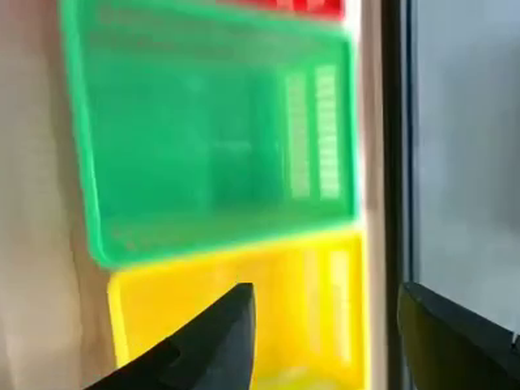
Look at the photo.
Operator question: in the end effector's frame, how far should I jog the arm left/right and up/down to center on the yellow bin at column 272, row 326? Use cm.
Left 2.8 cm and down 10.9 cm.
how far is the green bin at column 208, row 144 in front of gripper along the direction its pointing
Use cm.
16.2 cm.
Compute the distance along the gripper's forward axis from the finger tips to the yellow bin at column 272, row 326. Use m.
0.159 m.
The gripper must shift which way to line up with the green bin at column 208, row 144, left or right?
Left.
